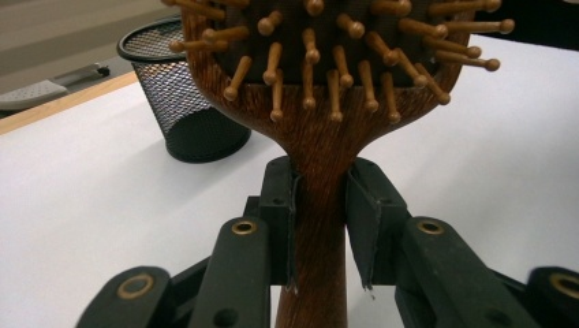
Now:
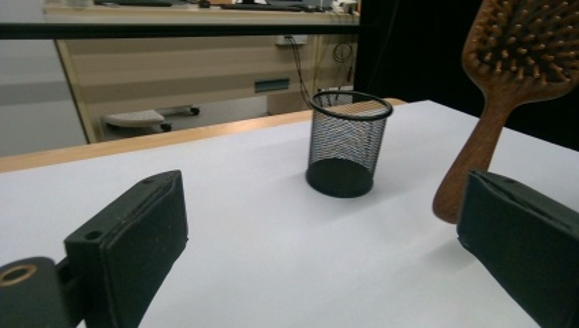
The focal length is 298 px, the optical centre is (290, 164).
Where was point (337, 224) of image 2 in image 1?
[200, 202]
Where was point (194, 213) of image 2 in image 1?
[1, 239]
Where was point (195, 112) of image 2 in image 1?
[105, 73]
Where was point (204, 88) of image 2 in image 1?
[93, 42]
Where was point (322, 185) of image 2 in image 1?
[186, 152]
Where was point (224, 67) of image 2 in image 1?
[109, 11]
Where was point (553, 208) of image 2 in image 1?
on the gripper
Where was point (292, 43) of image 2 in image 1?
out of view
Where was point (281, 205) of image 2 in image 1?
[131, 193]
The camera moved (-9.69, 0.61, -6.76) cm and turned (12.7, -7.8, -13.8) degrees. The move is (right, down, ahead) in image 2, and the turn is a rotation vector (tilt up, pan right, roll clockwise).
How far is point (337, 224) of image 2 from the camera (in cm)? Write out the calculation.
Same point in image 1: (200, 202)
Lens distortion: small
With the camera's turn undone = (200, 202) rotated by (-12.7, 7.8, 13.8) degrees = (225, 251)
Shift in x = 225 - 337 = -112 px
Pixels from centre = 225 - 290 = -65 px
Depth = (focal length * move right - pixels from centre * move ahead) / shift = (298 * (-9.69) - (-65) * (-6.76)) / (-112) = (-2887.62 - 439.4) / (-112) = -3327.02 / (-112) = 29.7 cm
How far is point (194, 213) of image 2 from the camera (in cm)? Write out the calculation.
Same point in image 1: (1, 239)
Lens distortion: small
With the camera's turn undone = (1, 239) rotated by (-12.7, 7.8, 13.8) degrees = (43, 236)
Shift in x = 43 - 194 = -151 px
Pixels from centre = 43 - 290 = -247 px
Depth = (focal length * move right - pixels from centre * move ahead) / shift = (298 * (-9.69) - (-247) * (-6.76)) / (-151) = (-2887.62 - 1669.72) / (-151) = -4557.34 / (-151) = 30.2 cm
